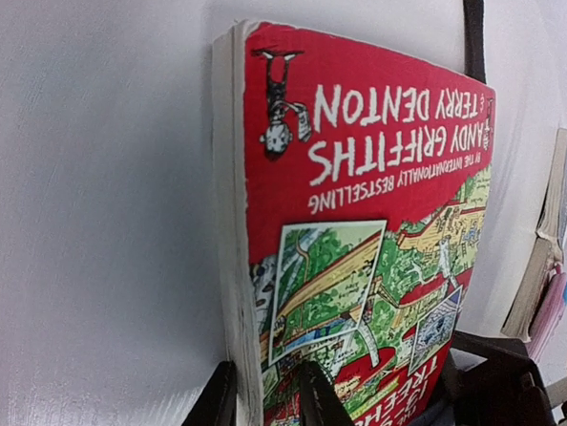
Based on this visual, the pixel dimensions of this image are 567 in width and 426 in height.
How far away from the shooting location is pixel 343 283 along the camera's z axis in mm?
89

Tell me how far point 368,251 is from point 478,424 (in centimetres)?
18.5

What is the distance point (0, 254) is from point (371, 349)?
0.117 m

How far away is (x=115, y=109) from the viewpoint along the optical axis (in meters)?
0.062

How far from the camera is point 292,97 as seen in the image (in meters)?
0.065

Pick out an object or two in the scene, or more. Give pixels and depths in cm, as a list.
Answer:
- book (356, 223): 8.5 cm

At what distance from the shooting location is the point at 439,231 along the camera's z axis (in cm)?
11.4

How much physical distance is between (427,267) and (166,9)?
120 millimetres

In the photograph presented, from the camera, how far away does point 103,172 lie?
64 millimetres

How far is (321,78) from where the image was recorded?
0.068m

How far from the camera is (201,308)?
87 mm

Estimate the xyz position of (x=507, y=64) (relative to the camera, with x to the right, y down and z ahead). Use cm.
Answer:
(15.6, -10.1, 17.2)

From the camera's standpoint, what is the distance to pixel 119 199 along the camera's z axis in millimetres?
68

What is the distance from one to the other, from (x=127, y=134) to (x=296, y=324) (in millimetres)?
63

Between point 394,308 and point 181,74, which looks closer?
point 181,74

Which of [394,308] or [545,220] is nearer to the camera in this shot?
[394,308]

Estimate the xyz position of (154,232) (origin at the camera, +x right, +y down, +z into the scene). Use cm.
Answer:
(-3.1, 0.5, 7.4)

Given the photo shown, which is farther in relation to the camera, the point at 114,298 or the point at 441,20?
the point at 441,20
